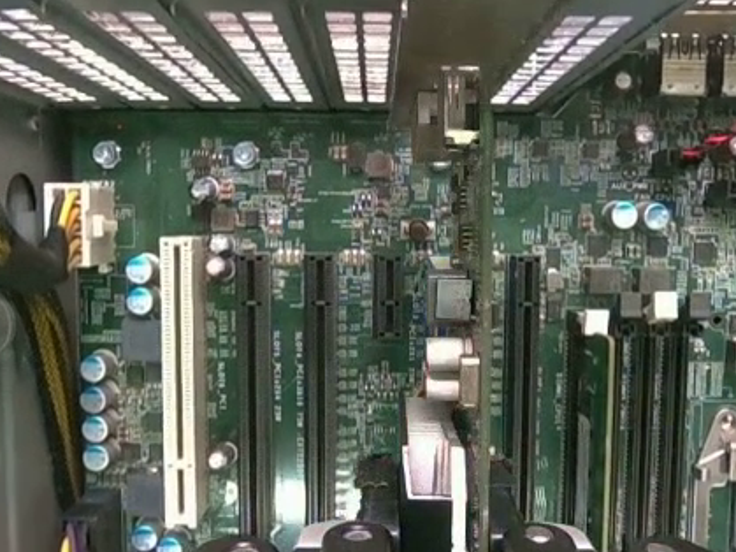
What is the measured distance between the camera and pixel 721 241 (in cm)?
21.1

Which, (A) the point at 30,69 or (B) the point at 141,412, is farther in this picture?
(B) the point at 141,412

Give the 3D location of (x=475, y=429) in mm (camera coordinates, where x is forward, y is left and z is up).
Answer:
(130, -20, -29)

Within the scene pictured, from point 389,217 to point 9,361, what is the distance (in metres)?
0.114

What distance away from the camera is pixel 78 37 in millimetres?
132

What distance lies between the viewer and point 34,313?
192 millimetres

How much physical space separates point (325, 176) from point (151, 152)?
53 mm

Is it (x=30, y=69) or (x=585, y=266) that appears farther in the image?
(x=585, y=266)

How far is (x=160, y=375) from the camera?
216mm

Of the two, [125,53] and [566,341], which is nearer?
[125,53]

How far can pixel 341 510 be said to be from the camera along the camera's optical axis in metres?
0.216

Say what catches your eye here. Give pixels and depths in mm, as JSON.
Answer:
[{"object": "gpu", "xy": [452, 428], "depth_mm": 137}, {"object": "green motherboard", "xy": [360, 236], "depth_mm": 213}]

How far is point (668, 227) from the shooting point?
211 millimetres

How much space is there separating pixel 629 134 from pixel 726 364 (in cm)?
7.9

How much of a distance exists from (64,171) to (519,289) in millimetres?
144

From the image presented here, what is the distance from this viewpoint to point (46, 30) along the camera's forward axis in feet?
0.418

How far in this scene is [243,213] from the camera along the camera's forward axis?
0.213 metres

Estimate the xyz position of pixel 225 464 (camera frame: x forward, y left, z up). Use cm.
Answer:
(21.2, 4.3, -5.8)
